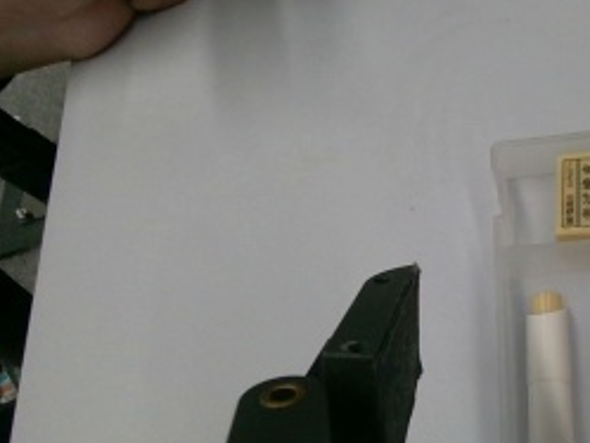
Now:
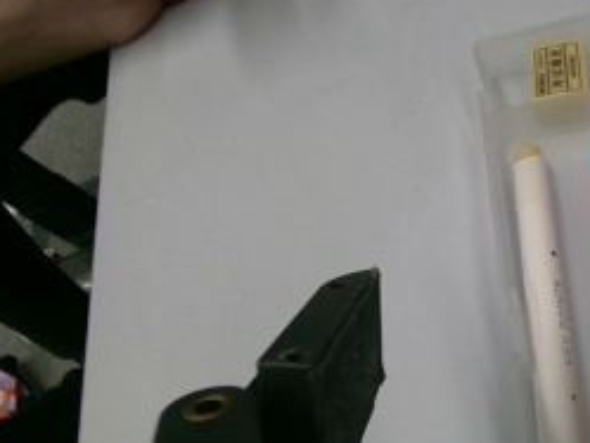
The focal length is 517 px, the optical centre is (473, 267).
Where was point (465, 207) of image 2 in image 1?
[466, 353]
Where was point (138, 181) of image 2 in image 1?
[86, 248]
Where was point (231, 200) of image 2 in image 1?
[191, 294]
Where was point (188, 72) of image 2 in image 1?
[155, 109]
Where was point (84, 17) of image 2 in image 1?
[35, 29]
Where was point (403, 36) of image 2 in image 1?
[409, 102]
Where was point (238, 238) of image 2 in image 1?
[195, 348]
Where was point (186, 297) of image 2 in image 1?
[128, 420]
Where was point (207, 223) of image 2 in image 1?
[161, 322]
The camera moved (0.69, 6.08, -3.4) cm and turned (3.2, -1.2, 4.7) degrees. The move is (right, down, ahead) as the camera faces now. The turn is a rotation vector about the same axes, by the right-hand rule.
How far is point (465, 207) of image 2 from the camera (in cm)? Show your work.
In image 1: (466, 353)
Lens distortion: small
Corrected for the turn = (466, 353) rotated by (-3.2, 1.2, -4.7) degrees = (485, 383)
Shift in y = 383 − 207 = 176 px
Pixels from centre = 383 − 267 = 116 px
Depth = (focal length × move down − pixels from centre × move ahead) / shift = (517 × 6.08 − 116 × (-3.4)) / 176 = (3143.36 − (-394.4)) / 176 = 3537.76 / 176 = 20.1 cm
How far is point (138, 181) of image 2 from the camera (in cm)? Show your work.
In image 1: (86, 248)
Lens distortion: small
Corrected for the turn = (86, 248) rotated by (-3.2, 1.2, -4.7) degrees = (103, 308)
Shift in y = 308 − 181 = 127 px
Pixels from centre = 308 − 267 = 41 px
Depth = (focal length × move down − pixels from centre × move ahead) / shift = (517 × 6.08 − 41 × (-3.4)) / 127 = (3143.36 − (-139.4)) / 127 = 3282.76 / 127 = 25.8 cm
